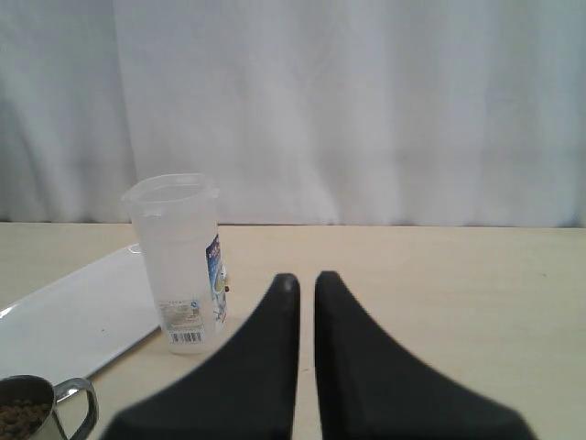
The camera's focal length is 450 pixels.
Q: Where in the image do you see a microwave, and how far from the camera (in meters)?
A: I don't see a microwave.
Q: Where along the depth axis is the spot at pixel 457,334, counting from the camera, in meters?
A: 0.454m
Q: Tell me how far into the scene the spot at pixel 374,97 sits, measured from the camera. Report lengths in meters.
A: 0.634m
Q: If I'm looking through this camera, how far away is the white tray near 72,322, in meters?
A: 0.518m
